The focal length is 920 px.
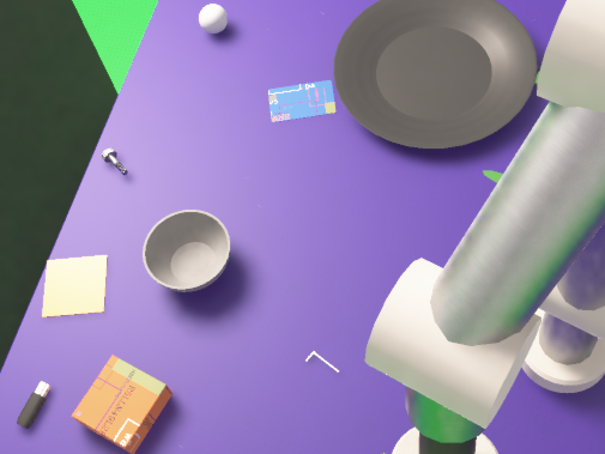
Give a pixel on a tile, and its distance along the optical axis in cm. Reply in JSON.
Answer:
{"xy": [74, 286], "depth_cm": 113.5}

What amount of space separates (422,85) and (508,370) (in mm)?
729

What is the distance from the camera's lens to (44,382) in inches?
42.13

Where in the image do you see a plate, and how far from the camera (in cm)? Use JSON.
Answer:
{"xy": [435, 67], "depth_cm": 122.5}

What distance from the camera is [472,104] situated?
119.1 cm

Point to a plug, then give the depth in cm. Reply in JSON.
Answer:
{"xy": [34, 405], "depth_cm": 105.8}

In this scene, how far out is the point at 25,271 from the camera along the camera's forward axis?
1774 millimetres

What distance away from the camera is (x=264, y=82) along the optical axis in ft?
4.106

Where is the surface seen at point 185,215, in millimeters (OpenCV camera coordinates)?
(-143, -14, 1124)

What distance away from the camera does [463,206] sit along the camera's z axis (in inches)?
44.40

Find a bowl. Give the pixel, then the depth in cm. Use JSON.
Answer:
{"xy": [187, 250], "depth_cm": 113.9}

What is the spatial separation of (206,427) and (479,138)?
0.481m

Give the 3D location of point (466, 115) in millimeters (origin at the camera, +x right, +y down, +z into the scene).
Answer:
(210, -142, 1182)

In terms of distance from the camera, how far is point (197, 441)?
1.028 m

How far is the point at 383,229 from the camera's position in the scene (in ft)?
3.693

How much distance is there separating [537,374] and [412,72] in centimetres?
44.7

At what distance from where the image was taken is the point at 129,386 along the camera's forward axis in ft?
3.394
